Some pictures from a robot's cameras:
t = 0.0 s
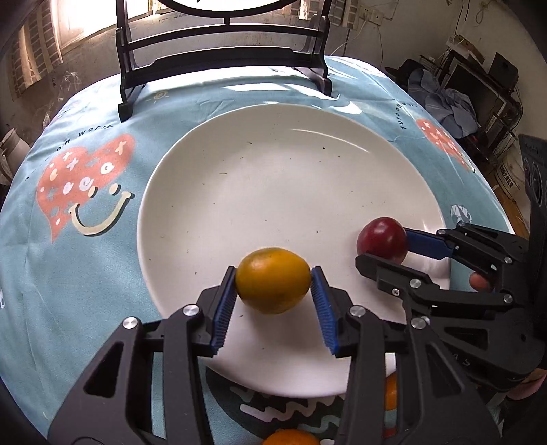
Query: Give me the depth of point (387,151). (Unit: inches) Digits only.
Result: 7.8
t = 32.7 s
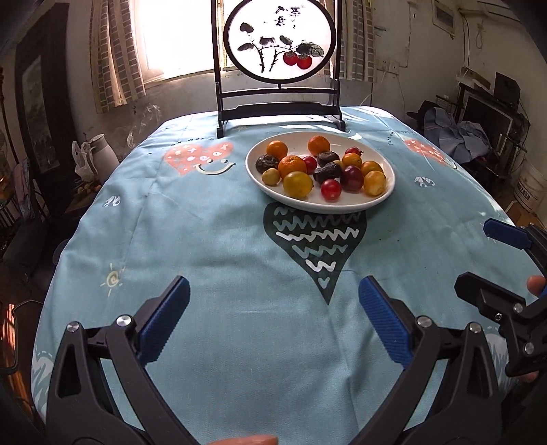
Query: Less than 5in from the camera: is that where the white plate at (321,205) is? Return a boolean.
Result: false
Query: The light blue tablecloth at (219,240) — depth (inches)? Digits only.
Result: 10.0
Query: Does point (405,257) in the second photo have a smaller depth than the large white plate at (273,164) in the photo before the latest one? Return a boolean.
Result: false
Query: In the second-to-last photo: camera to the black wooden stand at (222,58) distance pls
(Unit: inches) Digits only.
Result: 10.7
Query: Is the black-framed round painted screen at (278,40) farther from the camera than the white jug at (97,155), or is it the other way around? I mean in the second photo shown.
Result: white jug
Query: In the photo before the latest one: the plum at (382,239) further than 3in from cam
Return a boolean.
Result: true
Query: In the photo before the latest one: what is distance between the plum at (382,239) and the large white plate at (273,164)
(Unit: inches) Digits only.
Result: 4.7
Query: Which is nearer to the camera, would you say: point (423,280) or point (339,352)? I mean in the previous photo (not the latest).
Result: point (339,352)
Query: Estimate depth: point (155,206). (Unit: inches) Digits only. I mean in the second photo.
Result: 11.7
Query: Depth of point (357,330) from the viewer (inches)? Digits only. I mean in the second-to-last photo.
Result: 2.7
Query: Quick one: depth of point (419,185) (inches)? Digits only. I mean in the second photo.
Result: 12.9
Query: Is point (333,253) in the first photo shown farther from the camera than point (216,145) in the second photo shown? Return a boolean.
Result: false
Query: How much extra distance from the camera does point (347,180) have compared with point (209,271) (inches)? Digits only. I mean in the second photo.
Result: 3.1
